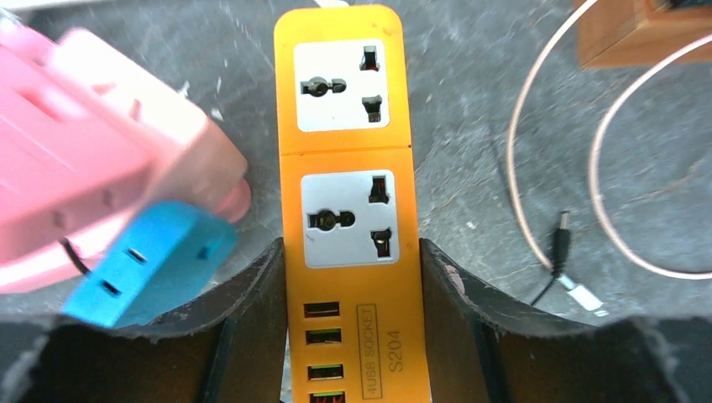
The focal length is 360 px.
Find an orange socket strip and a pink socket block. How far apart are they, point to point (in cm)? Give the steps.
Orange socket strip: pixel (354, 285), depth ~ 13.0 cm
Pink socket block: pixel (199, 170), depth ~ 14.1 cm
Difference across the image ~ 7.4 cm
Depth difference = 14.1 - 13.0 = 1.1 cm
Total distance = sqrt(difference across the image**2 + depth difference**2) = sqrt(7.4**2 + 1.1**2) = 7.5 cm
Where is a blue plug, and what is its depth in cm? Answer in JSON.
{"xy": [166, 255], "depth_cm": 12.1}
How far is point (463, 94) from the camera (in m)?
0.204
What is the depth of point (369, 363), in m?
0.128
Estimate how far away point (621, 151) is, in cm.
19.9
